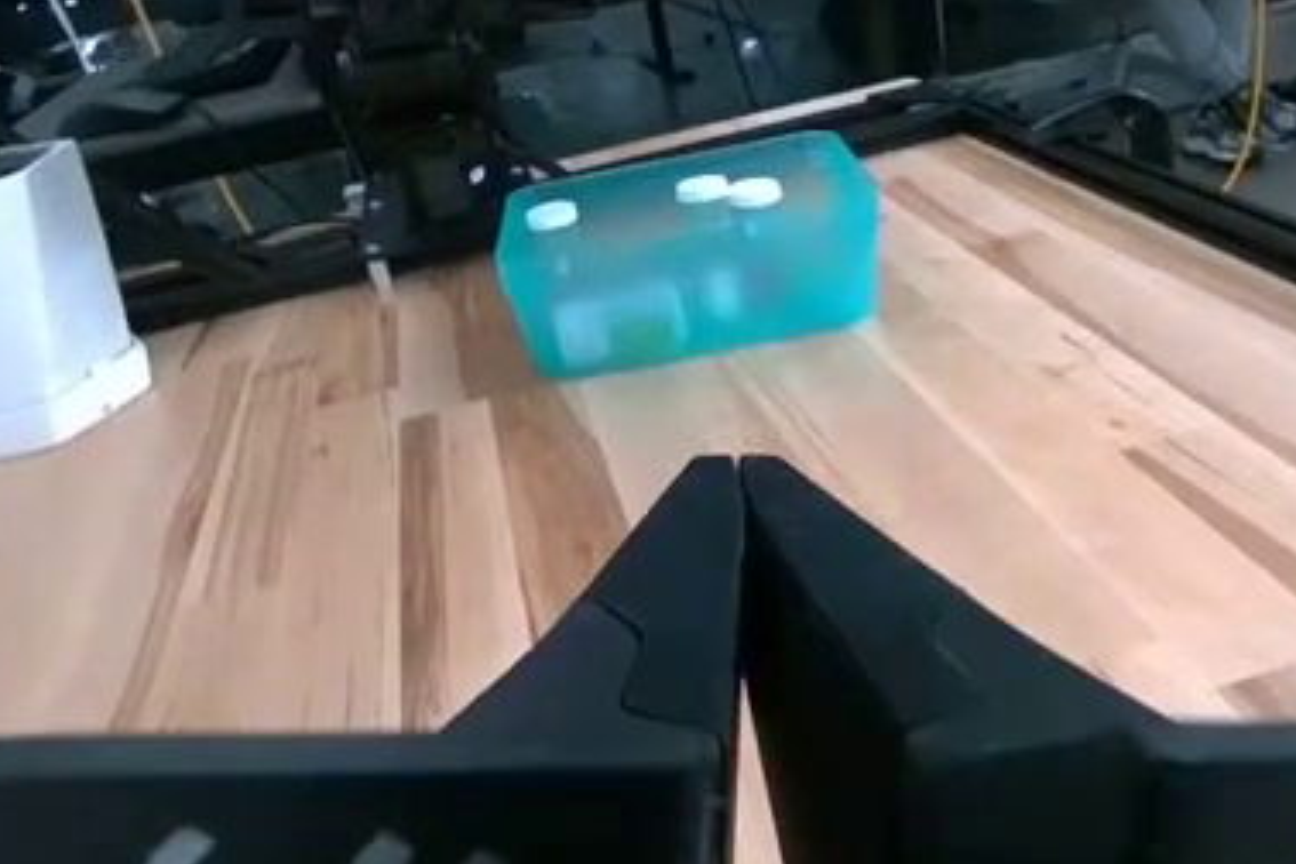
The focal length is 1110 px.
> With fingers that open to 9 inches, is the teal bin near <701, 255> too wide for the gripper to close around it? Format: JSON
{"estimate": false}
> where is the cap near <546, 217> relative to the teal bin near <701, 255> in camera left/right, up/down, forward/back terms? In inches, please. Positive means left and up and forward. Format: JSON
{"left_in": 3.0, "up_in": 0.9, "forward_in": 2.1}
